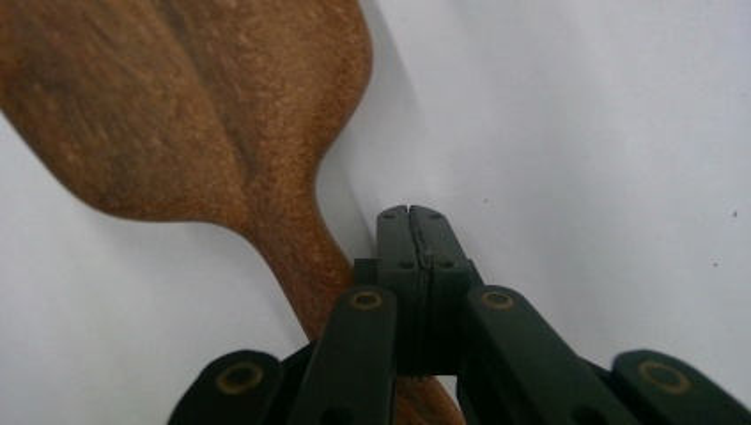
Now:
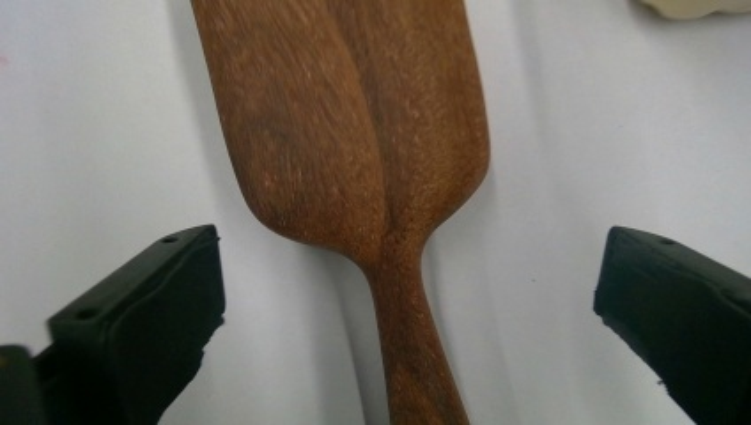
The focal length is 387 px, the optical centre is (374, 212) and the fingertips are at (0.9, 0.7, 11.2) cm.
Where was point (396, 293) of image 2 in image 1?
[289, 253]
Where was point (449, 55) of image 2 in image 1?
out of view
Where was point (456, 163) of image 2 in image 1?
[314, 60]
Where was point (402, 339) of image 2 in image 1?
[317, 307]
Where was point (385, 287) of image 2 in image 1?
[272, 250]
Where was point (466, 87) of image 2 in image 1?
out of view
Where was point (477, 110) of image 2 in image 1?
out of view
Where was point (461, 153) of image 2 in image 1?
[318, 43]
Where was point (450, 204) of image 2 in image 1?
[326, 119]
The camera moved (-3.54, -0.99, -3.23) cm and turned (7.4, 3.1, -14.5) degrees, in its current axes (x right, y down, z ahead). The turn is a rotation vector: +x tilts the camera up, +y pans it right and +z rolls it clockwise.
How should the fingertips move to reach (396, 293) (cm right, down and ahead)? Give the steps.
Same point in image 1: (289, 253)
Lens distortion: small
With the camera's turn undone = (289, 253) rotated by (-7.4, -3.1, 14.5) degrees = (251, 279)
Disparity in x = 251 − 396 = -145 px
Pixels from centre = 251 − 374 = -123 px
Depth = (focal length × move right − pixels from centre × move ahead) ÷ disparity = (387 × (-3.54) − (-123) × (-3.23)) ÷ (-145) = (-1369.98 − 397.29) ÷ (-145) = -1767.27 ÷ (-145) = 12.2 cm
Right of the camera = (x − centre x) × depth ÷ focal length = (396 − 374) × 12.2 ÷ 387 = 0.7 cm
Down from the camera = (y − centre y) × depth ÷ focal length = (293 − 212) × 12.2 ÷ 387 = 2.6 cm
Offset = (right, down, depth) − fingertips = (0.7, 2.6, 12.2) − (0.9, 0.7, 11.2) = (-0.2, 1.9, 1.0) cm
Between the fingers? no
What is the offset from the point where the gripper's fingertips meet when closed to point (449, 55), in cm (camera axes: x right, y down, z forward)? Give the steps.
Same point in image 1: out of view, so can't triangulate
Estimated depth ≈ 11.8 cm
Right of the camera = (x − centre x) × depth ÷ focal length = (449 − 374) × 11.8 ÷ 387 = 2.3 cm
Down from the camera = (y − centre y) × depth ÷ focal length = (55 − 212) × 11.8 ÷ 387 = -4.8 cm
Offset = (right, down, depth) − fingertips = (2.3, -4.8, 11.8) − (0.9, 0.7, 11.2) = (1.4, -5.5, 0.6) cm
Between the fingers? no
